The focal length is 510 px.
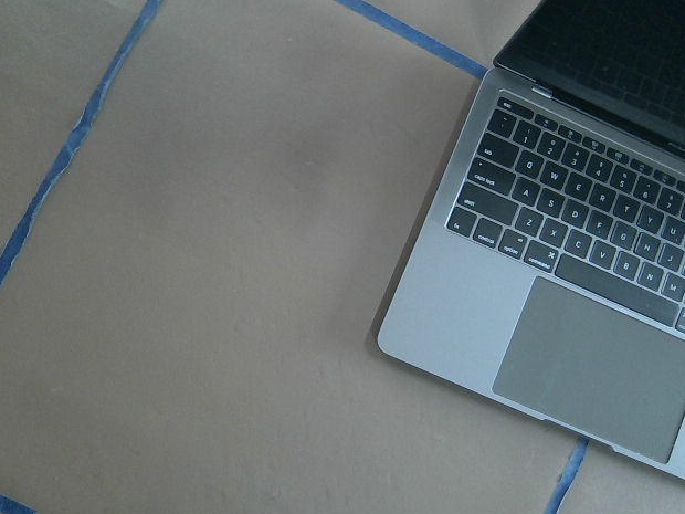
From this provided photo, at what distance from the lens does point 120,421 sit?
1.078ft

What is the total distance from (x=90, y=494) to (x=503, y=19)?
42.5 centimetres

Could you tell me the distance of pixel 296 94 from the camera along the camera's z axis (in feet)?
1.16

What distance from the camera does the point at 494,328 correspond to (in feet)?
1.15

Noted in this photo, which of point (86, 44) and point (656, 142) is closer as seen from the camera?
point (86, 44)

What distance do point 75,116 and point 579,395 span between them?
1.270 ft

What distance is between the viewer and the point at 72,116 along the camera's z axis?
0.34m

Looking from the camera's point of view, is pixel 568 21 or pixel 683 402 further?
pixel 683 402

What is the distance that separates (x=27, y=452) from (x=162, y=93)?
0.25 meters

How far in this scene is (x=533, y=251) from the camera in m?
0.35

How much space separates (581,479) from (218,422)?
250 millimetres

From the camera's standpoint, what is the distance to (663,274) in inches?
14.24

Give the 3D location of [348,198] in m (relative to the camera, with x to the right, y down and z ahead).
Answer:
(0.004, -0.040, 0.351)

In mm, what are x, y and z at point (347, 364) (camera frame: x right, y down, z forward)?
(3, 72, 344)

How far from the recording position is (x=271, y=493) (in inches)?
13.14

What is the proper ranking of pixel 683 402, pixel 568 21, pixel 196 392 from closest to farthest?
pixel 568 21, pixel 196 392, pixel 683 402

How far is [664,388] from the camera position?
35.7 centimetres

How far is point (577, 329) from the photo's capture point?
0.35m

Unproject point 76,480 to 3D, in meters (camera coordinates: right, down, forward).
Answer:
(-0.168, 0.141, 0.324)

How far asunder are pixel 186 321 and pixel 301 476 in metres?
0.13

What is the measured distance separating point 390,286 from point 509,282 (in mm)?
82

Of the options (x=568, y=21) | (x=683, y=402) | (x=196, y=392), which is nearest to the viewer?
(x=568, y=21)
